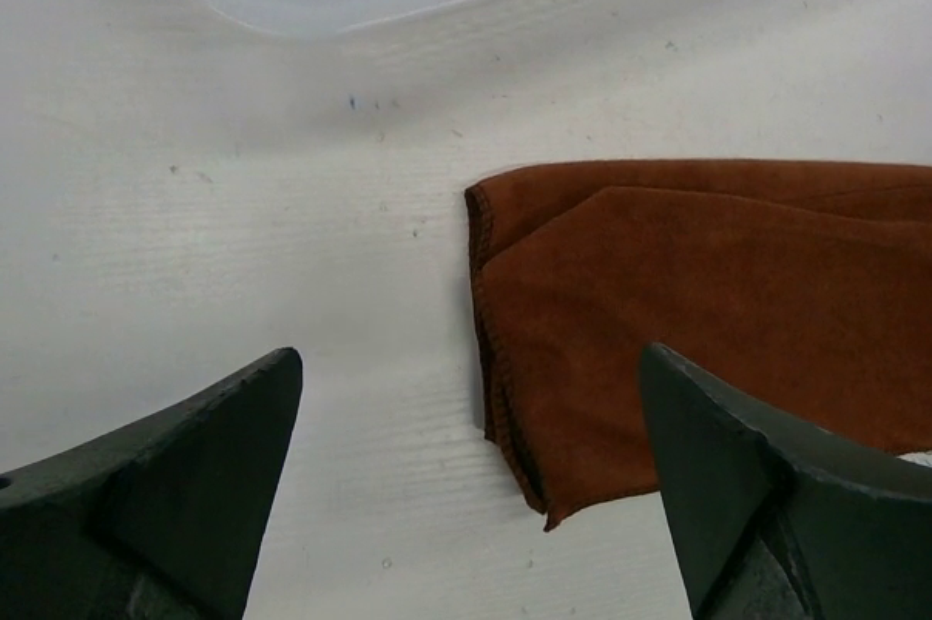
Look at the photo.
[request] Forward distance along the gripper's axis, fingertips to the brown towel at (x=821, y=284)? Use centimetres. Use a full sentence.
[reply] Ignoring sideways offset, the brown towel at (x=821, y=284) is ahead of the fingertips along the gripper's axis by 10.8 cm.
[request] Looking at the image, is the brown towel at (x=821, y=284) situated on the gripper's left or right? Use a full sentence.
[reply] Horizontally, the brown towel at (x=821, y=284) is offset from the gripper to the right.
